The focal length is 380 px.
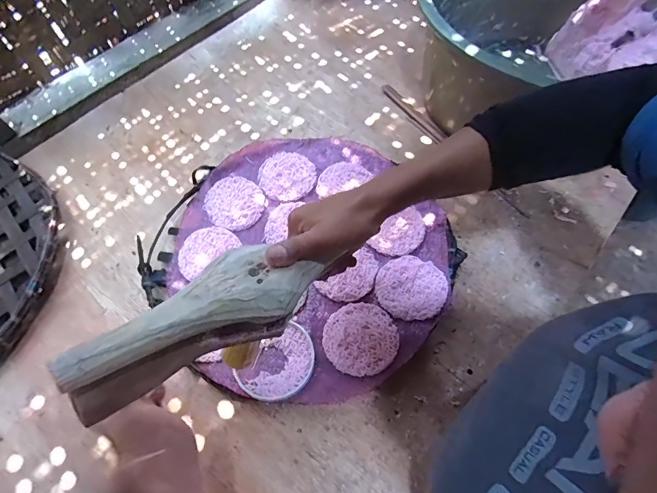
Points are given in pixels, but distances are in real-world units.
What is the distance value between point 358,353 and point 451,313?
0.424 feet

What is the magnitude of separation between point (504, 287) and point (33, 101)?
0.801m

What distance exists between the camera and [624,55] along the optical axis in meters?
0.549

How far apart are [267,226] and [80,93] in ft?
1.490

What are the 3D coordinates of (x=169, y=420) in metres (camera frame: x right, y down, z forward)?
(-0.121, 0.133, 0.286)

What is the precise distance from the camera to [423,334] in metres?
0.433

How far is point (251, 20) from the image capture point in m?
0.731

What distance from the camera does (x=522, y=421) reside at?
279 millimetres

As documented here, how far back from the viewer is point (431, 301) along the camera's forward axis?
0.441 m

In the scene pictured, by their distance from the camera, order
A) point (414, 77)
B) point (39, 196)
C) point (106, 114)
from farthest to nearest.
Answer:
1. point (414, 77)
2. point (106, 114)
3. point (39, 196)

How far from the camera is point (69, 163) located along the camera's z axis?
55.9 cm

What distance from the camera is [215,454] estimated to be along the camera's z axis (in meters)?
0.385

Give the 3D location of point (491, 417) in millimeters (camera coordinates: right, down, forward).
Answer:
(124, 131, 299)

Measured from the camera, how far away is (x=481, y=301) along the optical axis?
0.468 metres

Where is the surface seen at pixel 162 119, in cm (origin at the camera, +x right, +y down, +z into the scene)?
(-26.8, -20.5, 60.5)

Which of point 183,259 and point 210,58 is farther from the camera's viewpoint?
point 210,58

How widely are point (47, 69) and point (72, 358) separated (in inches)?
27.15

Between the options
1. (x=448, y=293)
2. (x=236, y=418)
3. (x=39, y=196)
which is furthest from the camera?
(x=39, y=196)

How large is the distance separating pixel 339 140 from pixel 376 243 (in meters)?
0.177

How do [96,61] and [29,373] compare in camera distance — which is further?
[96,61]

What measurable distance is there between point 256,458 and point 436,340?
233 millimetres

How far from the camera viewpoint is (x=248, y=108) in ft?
2.027

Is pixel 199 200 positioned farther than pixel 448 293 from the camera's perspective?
Yes
